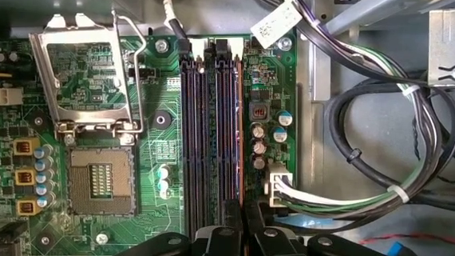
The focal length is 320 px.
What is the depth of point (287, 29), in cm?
15.9
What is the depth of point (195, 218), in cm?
18.8
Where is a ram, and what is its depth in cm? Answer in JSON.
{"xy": [239, 133], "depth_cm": 17.8}
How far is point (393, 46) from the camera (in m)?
0.19
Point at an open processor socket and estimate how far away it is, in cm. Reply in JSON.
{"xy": [104, 178], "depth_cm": 19.2}
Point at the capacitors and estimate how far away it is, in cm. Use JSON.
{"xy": [259, 131], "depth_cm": 17.7}
